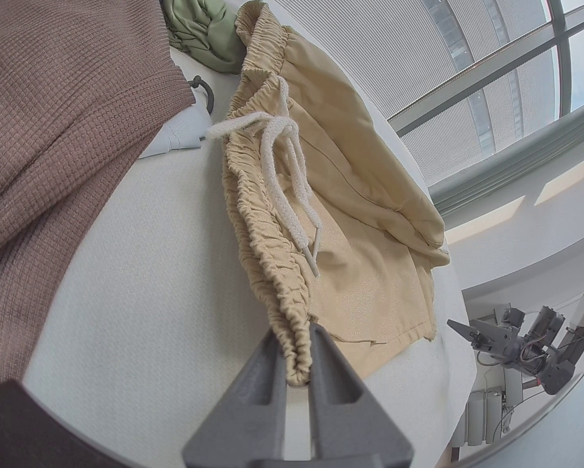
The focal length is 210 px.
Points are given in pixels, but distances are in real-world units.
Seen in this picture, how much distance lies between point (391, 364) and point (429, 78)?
5.036ft

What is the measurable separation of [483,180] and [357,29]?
159.6 cm

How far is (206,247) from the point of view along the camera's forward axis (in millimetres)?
106

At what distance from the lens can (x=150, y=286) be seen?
80mm

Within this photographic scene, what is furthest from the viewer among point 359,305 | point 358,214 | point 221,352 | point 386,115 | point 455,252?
point 455,252

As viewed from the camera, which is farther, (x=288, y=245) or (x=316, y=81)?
(x=316, y=81)

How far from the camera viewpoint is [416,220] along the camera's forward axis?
9.88 inches

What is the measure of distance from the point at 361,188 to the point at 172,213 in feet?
0.564

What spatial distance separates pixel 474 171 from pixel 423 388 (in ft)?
6.186

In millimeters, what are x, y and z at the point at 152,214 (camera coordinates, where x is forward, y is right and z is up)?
(90, -69, 9)

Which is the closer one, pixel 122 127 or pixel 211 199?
pixel 122 127

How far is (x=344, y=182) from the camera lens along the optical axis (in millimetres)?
190

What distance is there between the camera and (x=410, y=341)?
206mm

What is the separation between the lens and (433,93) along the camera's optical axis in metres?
1.010

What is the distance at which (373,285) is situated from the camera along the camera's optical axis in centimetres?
19.9

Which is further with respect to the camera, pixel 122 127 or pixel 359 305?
pixel 359 305

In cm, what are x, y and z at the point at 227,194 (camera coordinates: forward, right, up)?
(10.2, -3.3, 2.0)

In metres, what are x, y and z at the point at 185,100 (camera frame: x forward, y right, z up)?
(0.108, -0.069, 0.085)

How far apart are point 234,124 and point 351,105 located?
10.0cm

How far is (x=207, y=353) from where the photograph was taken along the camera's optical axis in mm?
86

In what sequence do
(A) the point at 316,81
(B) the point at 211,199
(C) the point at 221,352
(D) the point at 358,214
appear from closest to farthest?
(C) the point at 221,352 < (B) the point at 211,199 < (A) the point at 316,81 < (D) the point at 358,214

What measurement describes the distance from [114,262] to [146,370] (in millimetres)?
47

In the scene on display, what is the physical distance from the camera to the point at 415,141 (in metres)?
1.263
